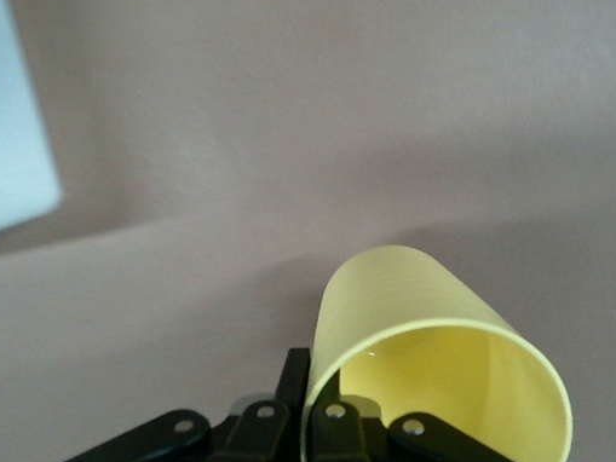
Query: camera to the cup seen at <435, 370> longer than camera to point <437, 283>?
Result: Yes
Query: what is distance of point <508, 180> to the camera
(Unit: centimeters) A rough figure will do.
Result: 25 cm
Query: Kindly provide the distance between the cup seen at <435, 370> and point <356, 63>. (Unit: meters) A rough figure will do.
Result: 0.16 m
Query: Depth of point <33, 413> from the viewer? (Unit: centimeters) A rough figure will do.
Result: 27 cm
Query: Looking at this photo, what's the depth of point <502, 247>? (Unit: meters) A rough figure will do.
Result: 0.25 m
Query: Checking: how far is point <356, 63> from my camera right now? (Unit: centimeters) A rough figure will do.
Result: 24 cm
